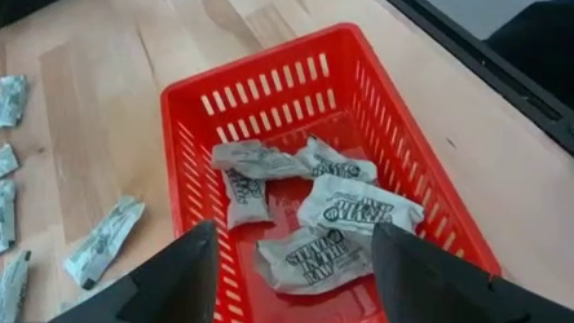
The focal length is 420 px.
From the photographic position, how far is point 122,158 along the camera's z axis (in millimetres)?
284

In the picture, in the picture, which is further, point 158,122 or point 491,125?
point 158,122

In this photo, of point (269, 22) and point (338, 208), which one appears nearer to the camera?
point (338, 208)

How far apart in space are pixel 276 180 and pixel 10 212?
0.19 metres

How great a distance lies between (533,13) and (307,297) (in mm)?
513

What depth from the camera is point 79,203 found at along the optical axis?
0.27 m

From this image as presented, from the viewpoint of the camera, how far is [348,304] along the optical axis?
0.654 ft

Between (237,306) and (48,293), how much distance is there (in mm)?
124

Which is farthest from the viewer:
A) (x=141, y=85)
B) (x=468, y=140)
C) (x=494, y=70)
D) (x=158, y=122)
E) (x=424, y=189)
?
(x=141, y=85)

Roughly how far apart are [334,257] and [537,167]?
11.6 cm

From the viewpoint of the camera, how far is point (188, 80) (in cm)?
22.8

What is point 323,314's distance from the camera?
0.654 ft

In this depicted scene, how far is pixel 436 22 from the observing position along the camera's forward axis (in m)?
0.29

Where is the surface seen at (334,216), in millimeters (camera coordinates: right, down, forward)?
(22, 26, 202)

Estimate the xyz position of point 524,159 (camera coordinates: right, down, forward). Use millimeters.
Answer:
(123, -1, 226)

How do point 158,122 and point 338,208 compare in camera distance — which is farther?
point 158,122

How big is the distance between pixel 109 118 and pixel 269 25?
5.67 inches

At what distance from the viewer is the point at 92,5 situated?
40.5 centimetres

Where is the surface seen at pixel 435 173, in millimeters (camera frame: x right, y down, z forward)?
(58, 5, 169)

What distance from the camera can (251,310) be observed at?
0.20 meters

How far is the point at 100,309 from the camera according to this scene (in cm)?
6.0

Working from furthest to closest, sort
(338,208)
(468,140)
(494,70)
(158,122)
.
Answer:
(158,122) → (494,70) → (468,140) → (338,208)

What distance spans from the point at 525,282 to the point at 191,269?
174 millimetres
